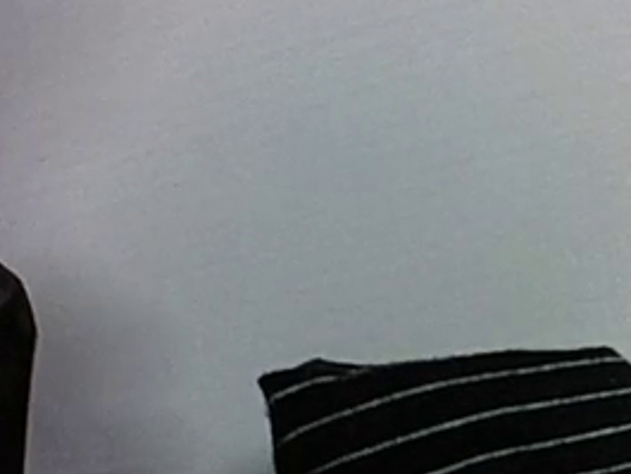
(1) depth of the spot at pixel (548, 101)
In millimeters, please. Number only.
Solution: 141
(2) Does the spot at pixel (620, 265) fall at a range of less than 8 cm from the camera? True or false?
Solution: False.
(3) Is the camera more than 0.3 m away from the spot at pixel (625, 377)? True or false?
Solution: False.
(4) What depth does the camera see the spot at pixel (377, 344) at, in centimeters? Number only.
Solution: 14.1
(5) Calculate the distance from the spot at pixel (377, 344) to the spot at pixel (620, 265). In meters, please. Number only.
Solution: 0.044
